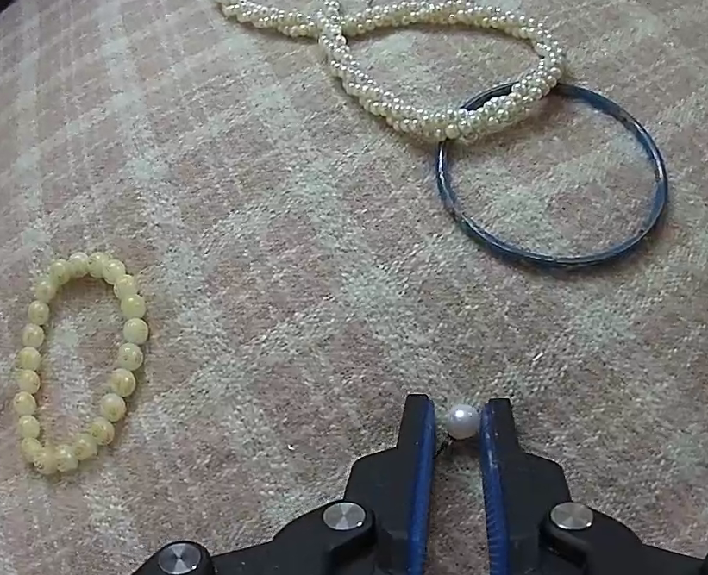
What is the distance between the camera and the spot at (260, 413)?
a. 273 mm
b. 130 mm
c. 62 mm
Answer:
b
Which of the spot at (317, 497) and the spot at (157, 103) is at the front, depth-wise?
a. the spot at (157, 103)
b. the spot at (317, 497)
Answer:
b
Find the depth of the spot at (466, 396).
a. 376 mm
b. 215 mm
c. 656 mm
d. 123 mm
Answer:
d
